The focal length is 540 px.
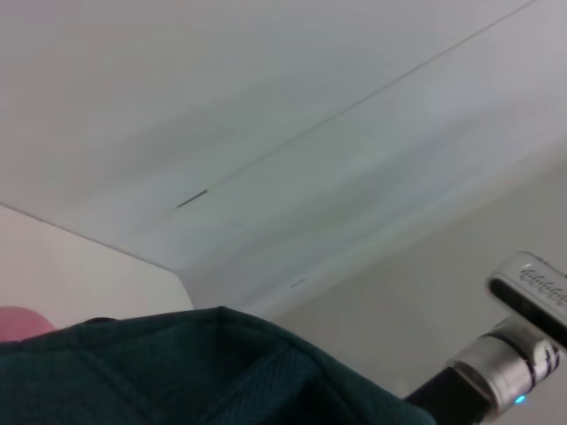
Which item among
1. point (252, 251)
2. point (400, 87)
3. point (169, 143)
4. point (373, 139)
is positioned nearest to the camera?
point (169, 143)

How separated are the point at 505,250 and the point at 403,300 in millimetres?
293

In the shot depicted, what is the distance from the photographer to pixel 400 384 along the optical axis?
1.454m

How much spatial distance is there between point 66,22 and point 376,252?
1115 mm

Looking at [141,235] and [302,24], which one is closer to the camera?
[302,24]

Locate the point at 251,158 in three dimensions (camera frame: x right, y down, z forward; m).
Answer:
(-0.031, -0.067, 0.635)

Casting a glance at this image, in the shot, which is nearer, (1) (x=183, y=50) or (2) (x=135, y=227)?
(1) (x=183, y=50)

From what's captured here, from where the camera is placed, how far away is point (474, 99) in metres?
0.768

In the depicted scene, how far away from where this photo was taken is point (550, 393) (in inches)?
53.89

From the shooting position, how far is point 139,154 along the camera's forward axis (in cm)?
52.9

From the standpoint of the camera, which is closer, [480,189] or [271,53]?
[271,53]

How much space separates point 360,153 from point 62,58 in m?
0.463

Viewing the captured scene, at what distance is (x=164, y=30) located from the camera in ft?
1.316

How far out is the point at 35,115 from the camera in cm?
42.2

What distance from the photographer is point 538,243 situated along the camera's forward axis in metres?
1.397

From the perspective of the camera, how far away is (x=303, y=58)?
19.90 inches

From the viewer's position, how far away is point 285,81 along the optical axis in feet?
1.725

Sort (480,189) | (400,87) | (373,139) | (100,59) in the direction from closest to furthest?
(100,59) < (400,87) < (373,139) < (480,189)

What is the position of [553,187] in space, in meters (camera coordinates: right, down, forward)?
(0.708, -0.071, 1.402)

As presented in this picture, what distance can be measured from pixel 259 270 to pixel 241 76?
2.022 feet

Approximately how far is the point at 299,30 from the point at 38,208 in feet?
0.997

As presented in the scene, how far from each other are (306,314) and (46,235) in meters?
1.054

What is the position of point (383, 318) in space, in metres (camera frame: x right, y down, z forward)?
(0.287, 0.283, 1.478)
